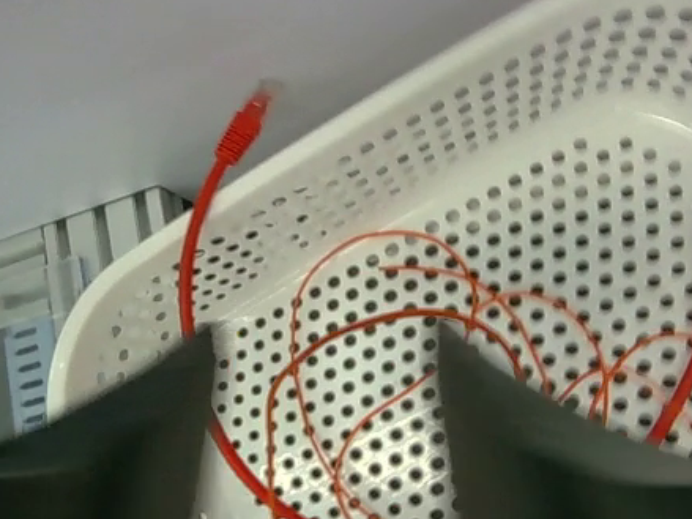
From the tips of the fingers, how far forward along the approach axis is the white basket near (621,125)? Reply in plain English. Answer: The along-axis distance from the fingertips to the white basket near (621,125) works out to 16.2 cm.
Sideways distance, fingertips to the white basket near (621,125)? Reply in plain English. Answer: The lateral move that lines the hand up with the white basket near (621,125) is 14.5 cm to the right.
